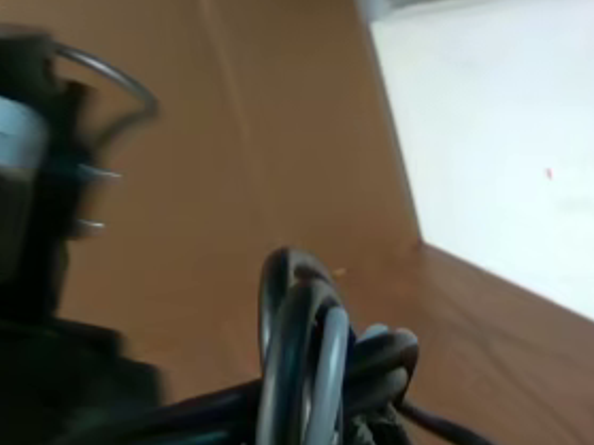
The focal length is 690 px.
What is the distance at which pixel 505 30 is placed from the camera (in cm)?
74.5

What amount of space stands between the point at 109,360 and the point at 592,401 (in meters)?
0.562

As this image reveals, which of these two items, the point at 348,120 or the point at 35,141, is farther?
the point at 348,120

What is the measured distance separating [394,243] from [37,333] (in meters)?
0.945

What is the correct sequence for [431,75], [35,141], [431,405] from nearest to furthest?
1. [35,141]
2. [431,405]
3. [431,75]

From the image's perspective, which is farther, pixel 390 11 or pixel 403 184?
pixel 403 184

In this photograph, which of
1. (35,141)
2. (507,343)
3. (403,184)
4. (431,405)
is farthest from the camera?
(403,184)

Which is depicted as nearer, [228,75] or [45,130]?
[45,130]

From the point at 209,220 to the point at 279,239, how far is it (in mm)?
113

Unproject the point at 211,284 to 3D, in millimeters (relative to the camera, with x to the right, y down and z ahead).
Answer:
(-128, 92, 1026)

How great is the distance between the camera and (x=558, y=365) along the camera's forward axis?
70.5 cm

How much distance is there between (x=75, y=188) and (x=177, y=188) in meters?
0.824

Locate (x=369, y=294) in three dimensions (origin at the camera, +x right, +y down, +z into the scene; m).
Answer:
(0.102, 0.104, 0.990)

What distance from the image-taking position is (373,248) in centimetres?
109.6

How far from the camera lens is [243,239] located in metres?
1.028

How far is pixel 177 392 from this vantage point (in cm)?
87.1

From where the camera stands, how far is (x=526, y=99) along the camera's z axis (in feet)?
2.454

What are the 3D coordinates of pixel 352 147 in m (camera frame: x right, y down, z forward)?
(0.083, -0.112, 1.055)

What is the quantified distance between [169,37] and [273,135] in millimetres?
200

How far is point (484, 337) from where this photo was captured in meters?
0.794

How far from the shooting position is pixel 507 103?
0.784 m

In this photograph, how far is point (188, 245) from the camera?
1.005 meters

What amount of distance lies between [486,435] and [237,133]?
549mm
